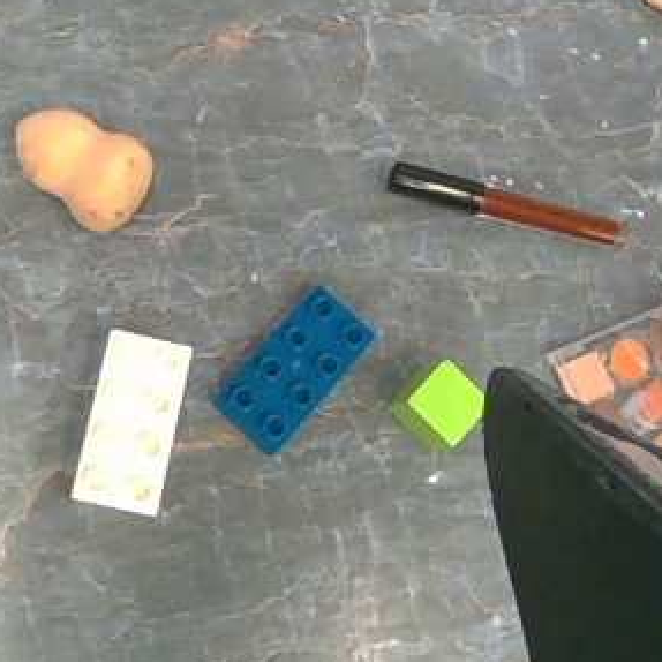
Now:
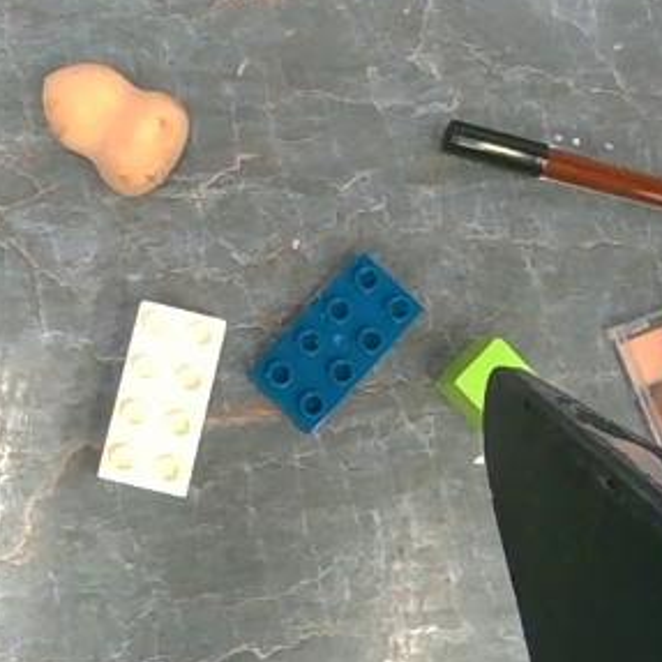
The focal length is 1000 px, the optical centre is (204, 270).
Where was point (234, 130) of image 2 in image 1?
[194, 172]
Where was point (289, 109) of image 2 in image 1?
[245, 153]
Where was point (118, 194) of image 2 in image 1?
[87, 232]
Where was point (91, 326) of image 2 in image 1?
[61, 357]
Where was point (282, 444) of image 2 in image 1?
[246, 466]
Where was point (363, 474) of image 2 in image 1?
[324, 494]
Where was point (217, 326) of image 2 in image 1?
[184, 353]
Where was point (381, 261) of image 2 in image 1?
[335, 292]
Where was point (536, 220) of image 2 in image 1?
[476, 254]
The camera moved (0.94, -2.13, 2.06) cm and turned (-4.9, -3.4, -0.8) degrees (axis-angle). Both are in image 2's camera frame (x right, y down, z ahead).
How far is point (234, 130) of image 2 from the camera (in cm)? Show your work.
Match in image 1: (194, 172)
Lens distortion: small
Corrected for the turn = (194, 172) rotated by (4.9, 3.4, 0.8) degrees = (256, 85)
Shift in y = 85 - 130 = -45 px
Pixels from centre = 85 - 270 = -185 px
Depth = (focal length × move down - pixels from centre × move ahead) / shift = (1000 × (-2.13) - (-185) × 2.06) / (-45) = (-2130 - (-381.1)) / (-45) = -1748.9 / (-45) = 38.9 cm
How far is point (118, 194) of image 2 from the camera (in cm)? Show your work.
Match in image 1: (87, 232)
Lens distortion: small
Corrected for the turn = (87, 232) rotated by (4.9, 3.4, 0.8) degrees = (147, 145)
Shift in y = 145 - 194 = -49 px
Pixels from centre = 145 - 270 = -125 px
Depth = (focal length × move down - pixels from centre × move ahead) / shift = (1000 × (-2.13) - (-125) × 2.06) / (-49) = (-2130 - (-257.5)) / (-49) = -1872.5 / (-49) = 38.2 cm
